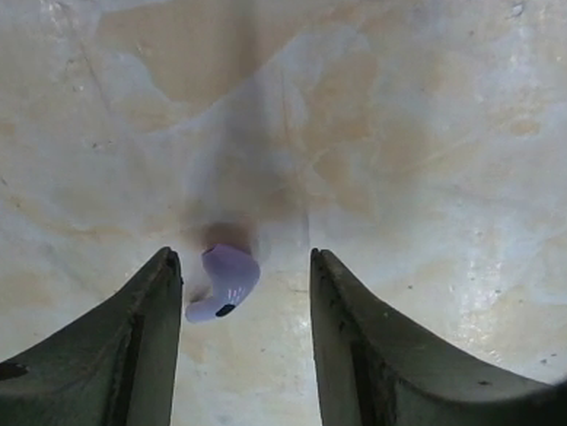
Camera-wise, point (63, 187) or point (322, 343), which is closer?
point (322, 343)
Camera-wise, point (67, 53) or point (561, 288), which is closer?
point (67, 53)
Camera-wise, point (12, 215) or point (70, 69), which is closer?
point (70, 69)
